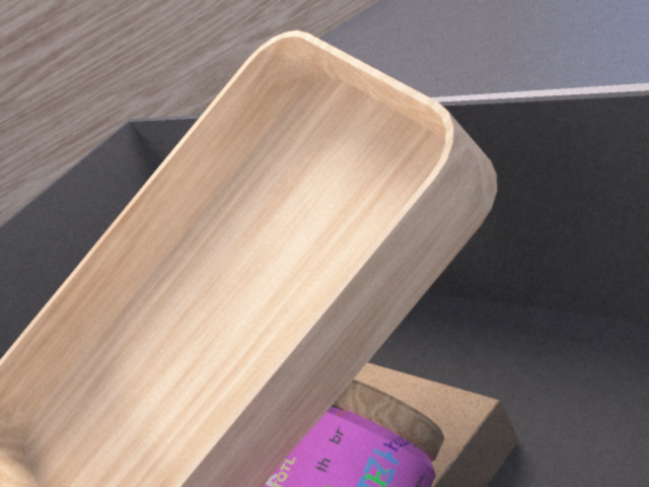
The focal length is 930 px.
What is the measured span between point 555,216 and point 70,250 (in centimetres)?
42.3

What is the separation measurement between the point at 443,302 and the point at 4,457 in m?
0.329

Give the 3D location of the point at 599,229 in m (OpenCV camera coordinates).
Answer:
(0.165, -0.008, 0.559)

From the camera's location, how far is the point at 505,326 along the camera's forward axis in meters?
0.646

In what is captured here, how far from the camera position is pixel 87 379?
1.786 ft

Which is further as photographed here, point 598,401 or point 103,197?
point 103,197

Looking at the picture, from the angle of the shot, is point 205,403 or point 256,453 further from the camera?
point 205,403

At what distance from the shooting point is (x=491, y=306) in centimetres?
67.0

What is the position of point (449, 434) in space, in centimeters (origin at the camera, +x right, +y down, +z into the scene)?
(7.2, 10.9, 53.5)

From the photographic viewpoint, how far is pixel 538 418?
56.4 centimetres

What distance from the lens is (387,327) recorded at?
0.429 m

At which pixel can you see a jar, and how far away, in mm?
(364,445), 423 mm

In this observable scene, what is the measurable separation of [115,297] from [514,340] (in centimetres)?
26.6

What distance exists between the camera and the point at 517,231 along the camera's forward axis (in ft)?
1.988

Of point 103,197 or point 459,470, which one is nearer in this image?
point 459,470

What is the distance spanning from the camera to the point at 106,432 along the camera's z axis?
512mm

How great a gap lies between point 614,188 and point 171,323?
261 mm

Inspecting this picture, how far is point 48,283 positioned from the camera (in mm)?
785
